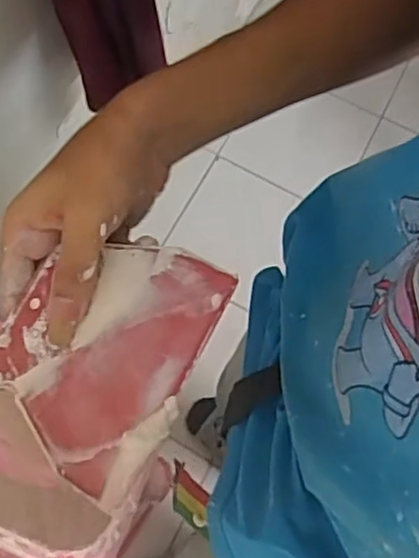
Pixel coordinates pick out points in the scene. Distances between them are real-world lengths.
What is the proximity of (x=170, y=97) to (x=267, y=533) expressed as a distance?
295 millimetres

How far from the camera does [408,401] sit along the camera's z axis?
31.4cm

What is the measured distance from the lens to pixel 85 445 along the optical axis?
1.117ft

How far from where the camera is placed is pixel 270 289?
0.56 metres

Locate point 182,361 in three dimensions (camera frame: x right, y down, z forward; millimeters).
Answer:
(-14, 38, 337)

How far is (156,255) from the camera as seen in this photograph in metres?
0.35

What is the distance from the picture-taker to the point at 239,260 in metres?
0.84

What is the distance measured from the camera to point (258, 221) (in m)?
0.83

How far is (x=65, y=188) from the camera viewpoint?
13.51 inches

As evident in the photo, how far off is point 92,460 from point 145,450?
0.03m

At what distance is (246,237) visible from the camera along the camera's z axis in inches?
32.91

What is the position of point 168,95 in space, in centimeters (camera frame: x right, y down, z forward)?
(-2.4, -10.4, 36.1)

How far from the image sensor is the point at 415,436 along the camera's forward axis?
31.0 cm

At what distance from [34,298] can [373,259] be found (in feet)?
0.62

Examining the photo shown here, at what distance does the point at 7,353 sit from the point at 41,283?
0.136 feet

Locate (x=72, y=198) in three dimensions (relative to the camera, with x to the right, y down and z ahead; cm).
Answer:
(-7.2, -4.3, 34.0)

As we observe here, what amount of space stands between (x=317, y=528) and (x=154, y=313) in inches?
8.51
